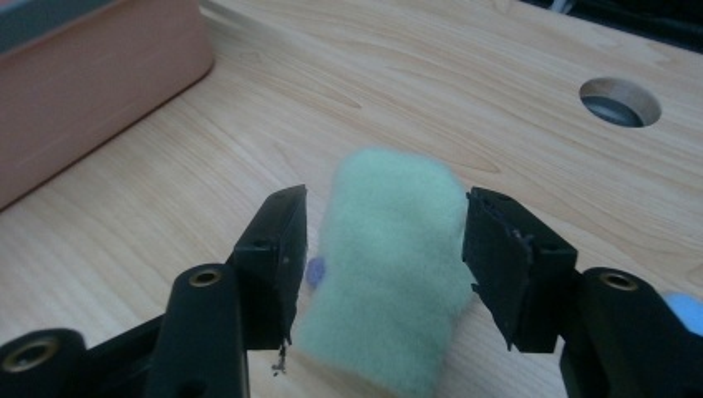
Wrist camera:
Determine whether the green mitten located at x=390, y=266 is located at a distance greater than 7 centimeters from the camera. Yes.
If I drew a straight line from the surface at x=539, y=277 to the green mitten located at x=390, y=266, how long would it be? Use a full sentence. In the real scene, the surface at x=539, y=277 and the green mitten located at x=390, y=266 are separated by 9.1 centimeters, point to point.
Depth of the surface at x=126, y=252 from the viewer? Use a full sentence. The surface at x=126, y=252 sits 18.7 centimeters from the camera.
quick q: the surface at x=549, y=357 under 10 centimeters from the cam? No.
i need the depth for the surface at x=335, y=169
Use a full sentence. From the viewpoint of this photo, the surface at x=335, y=169 is 21.4 centimeters away.
How far is the surface at x=136, y=242 from me, looking through this camera? Use a full sentence. From the viewpoint of this photo, the surface at x=136, y=242 is 19.0 centimeters away.
ok so the surface at x=523, y=70 and the surface at x=539, y=277, which one is further away from the camera in this shot
Use a full sentence. Between the surface at x=539, y=277 and the surface at x=523, y=70, the one that lies farther from the camera is the surface at x=523, y=70.
